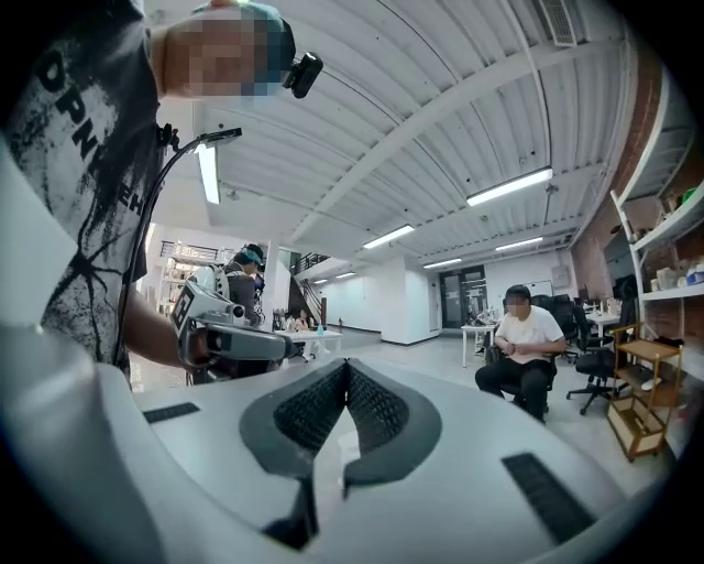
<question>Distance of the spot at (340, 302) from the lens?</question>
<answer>About 7.002 metres.</answer>
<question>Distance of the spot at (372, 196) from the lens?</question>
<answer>About 2.582 metres.</answer>
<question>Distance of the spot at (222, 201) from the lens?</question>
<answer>About 2.432 metres.</answer>
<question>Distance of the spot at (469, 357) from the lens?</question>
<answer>About 3.003 metres.</answer>
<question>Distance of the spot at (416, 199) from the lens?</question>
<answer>About 2.571 metres.</answer>
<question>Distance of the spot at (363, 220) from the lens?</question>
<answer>About 3.356 metres.</answer>
